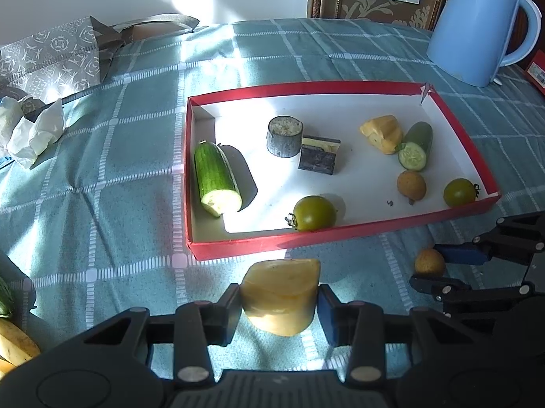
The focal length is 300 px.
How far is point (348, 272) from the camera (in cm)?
23.8
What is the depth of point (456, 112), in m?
0.375
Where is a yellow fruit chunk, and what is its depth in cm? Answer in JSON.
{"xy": [281, 296], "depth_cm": 13.4}
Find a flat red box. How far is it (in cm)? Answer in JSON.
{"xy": [342, 230], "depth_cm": 22.6}
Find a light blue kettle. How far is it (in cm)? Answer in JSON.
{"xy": [475, 27], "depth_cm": 35.6}
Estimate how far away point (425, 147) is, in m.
0.275
